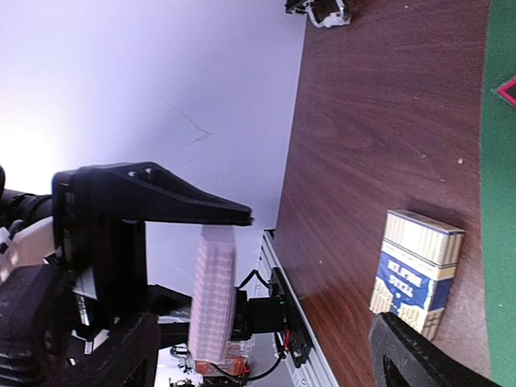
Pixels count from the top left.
The blue-and-yellow card box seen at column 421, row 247 is at a depth of 18.0 cm.
